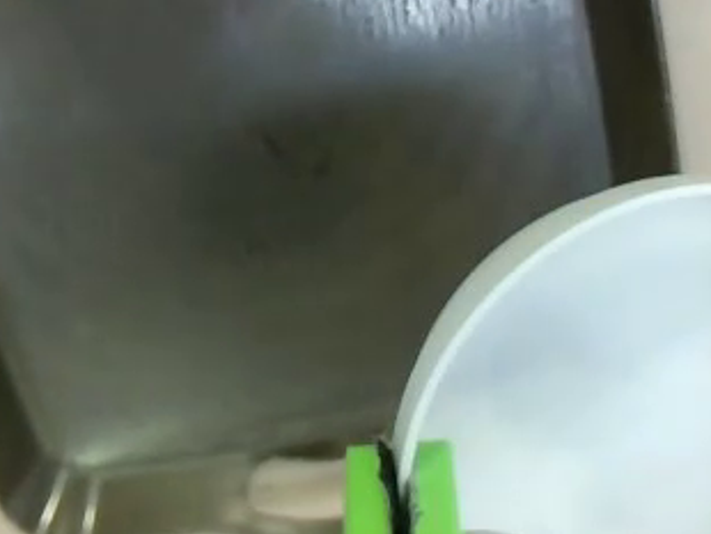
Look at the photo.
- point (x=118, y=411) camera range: 33.2 cm.
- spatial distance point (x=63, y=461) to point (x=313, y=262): 14.2 cm.
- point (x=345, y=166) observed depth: 30.6 cm.
